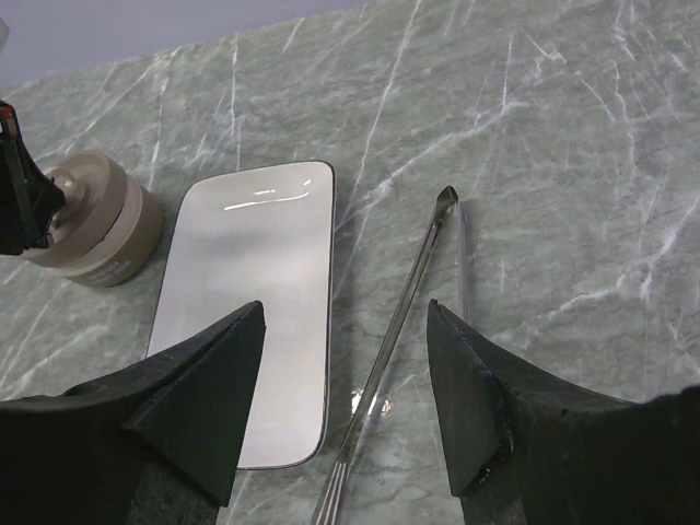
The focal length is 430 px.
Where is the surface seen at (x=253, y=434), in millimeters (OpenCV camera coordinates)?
(-75, 125, 307)

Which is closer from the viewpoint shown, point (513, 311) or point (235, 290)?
point (513, 311)

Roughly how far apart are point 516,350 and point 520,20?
34.1cm

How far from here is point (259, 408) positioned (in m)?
0.32

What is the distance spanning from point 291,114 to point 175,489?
43.3cm

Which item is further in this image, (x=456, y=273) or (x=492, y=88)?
(x=492, y=88)

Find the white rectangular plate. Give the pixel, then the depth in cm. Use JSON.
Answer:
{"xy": [254, 257], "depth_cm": 38.3}

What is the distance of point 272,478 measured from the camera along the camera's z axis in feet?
1.01

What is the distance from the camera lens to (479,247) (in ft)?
1.12

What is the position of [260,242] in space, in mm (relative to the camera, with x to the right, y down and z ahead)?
(-87, -16, 387)

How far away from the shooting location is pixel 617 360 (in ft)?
0.93

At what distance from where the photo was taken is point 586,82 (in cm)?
38.3

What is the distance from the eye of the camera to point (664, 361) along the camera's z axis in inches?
10.81

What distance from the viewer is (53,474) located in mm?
54

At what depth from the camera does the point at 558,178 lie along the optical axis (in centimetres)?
34.9

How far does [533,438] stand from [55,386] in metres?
0.46

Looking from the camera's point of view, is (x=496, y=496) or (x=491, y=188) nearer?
(x=496, y=496)

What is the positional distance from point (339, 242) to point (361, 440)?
0.532ft
